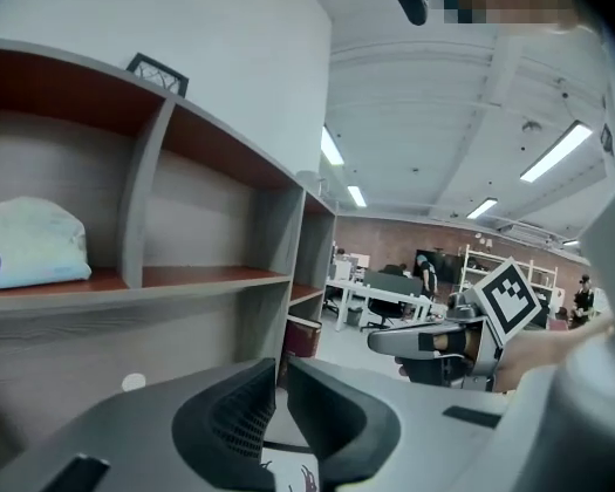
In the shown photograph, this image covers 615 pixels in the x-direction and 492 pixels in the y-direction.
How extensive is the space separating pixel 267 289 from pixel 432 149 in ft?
10.54

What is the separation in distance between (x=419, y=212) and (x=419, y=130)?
3.34 meters

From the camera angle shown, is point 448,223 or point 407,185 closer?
point 407,185

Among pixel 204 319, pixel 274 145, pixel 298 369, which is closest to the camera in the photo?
pixel 298 369

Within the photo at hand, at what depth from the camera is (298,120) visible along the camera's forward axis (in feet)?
1.91

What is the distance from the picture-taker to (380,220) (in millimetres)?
5164

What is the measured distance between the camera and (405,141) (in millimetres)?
2340

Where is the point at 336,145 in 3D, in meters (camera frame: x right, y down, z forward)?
(0.390, -1.283, 2.161)

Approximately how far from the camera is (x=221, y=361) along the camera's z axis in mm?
377

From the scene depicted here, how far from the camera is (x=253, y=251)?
447 mm

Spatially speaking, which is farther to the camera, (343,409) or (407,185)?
(407,185)

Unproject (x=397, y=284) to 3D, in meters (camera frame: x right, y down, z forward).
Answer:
(1.283, 0.512, 2.364)

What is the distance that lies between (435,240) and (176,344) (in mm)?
5847

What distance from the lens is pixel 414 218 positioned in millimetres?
4810

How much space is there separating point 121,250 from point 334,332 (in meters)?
2.90

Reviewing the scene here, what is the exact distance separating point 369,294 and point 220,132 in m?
2.52

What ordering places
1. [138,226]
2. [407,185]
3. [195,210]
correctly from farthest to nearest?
[407,185] > [195,210] > [138,226]

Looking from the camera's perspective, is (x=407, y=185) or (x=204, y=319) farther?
(x=407, y=185)

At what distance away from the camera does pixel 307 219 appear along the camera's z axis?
26.33 inches

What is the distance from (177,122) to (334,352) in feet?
8.00

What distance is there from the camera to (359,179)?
3905mm

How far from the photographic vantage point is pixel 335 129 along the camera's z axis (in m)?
2.40

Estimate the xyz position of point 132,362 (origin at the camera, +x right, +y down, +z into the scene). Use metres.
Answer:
(-0.306, 0.200, 0.182)
